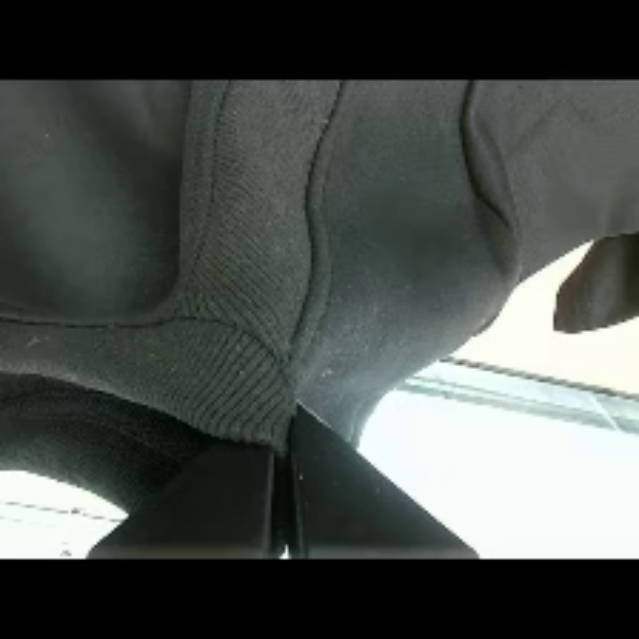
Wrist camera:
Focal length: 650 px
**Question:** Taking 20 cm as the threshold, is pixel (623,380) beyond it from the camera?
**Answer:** Yes

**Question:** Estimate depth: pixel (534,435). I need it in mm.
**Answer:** 450 mm

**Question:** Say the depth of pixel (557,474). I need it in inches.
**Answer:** 18.2 in

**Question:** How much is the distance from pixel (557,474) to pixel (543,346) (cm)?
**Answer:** 10.4 cm

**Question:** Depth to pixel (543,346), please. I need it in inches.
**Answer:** 16.6 in

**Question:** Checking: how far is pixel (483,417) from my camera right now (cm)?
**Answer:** 44.6 cm

